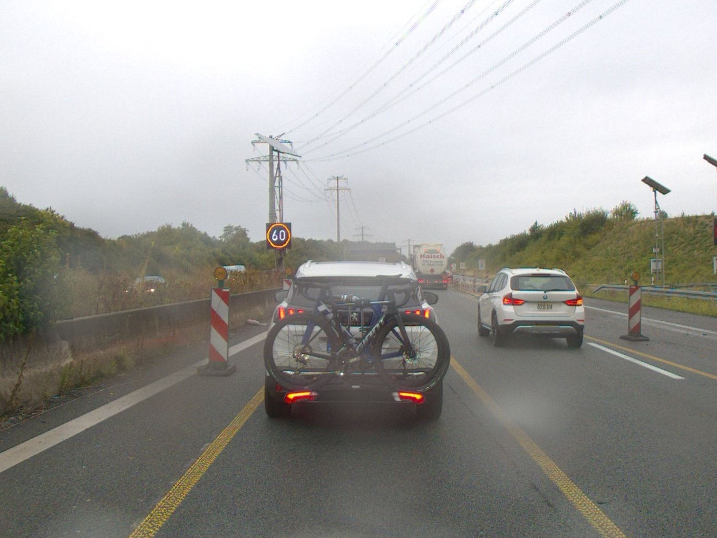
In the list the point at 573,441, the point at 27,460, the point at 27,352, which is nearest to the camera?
the point at 27,460

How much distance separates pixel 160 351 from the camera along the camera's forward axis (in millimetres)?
14238

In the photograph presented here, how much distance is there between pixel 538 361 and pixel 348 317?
7.19m

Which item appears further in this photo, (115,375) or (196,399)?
(115,375)

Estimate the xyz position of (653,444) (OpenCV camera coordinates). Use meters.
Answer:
(2.61, 1.48, 7.49)

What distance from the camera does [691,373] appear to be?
1263 cm

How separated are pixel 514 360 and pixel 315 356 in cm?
763

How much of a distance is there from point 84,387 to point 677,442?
23.1 feet

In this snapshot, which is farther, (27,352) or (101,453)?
(27,352)

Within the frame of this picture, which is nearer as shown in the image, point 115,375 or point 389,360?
point 389,360

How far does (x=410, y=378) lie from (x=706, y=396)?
4619 mm

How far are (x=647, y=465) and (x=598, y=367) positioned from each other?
6.90m

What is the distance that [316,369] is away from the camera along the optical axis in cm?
779

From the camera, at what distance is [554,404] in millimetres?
9701

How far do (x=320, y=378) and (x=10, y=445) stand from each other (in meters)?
2.69

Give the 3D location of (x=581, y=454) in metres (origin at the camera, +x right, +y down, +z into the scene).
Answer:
(1.86, 1.47, 7.07)

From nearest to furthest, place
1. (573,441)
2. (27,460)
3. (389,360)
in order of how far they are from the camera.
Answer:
(27,460) → (573,441) → (389,360)

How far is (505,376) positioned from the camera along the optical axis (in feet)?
39.9

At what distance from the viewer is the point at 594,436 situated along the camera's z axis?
779 centimetres

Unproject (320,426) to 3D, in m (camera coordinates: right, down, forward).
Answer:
(-0.34, 1.36, 7.71)

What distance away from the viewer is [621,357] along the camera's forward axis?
15082 millimetres

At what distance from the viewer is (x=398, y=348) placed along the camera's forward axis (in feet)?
26.2

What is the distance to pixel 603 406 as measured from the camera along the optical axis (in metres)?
9.58
